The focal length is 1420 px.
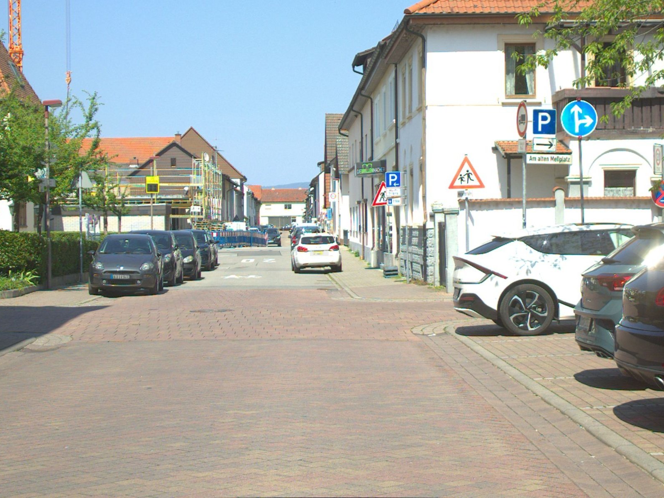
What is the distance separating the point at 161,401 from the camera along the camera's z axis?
12.5 meters

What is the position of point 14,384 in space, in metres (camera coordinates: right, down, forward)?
(-3.25, 1.38, 14.54)

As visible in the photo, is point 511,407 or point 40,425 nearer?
point 40,425

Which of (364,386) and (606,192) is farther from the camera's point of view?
(606,192)

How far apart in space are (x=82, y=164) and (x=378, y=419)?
3223 cm

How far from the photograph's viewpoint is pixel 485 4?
3520 centimetres

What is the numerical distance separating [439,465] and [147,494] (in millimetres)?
1976

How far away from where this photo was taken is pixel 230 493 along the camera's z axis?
26.7ft

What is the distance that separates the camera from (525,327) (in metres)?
19.6

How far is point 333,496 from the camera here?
7.99 metres

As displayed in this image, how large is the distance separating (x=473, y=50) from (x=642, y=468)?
2719 cm

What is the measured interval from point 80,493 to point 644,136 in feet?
90.7

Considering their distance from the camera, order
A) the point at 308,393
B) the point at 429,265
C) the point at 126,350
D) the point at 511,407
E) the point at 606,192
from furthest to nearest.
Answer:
the point at 429,265
the point at 606,192
the point at 126,350
the point at 308,393
the point at 511,407

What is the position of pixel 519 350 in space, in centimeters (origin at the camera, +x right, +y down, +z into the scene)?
(232, 125, 1761)

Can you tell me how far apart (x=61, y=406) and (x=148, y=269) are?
2182 centimetres

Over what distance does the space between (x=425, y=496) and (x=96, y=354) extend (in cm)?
1056

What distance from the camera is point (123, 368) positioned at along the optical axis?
15.8 m

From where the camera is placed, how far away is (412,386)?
45.5ft

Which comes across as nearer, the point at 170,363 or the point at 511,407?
the point at 511,407

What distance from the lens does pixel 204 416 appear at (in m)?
11.4

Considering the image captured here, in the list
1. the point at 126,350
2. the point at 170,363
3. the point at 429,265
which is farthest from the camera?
the point at 429,265

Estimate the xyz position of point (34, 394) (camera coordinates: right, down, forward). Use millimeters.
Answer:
(-2834, 1379, 13541)

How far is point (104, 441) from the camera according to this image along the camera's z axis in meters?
10.2
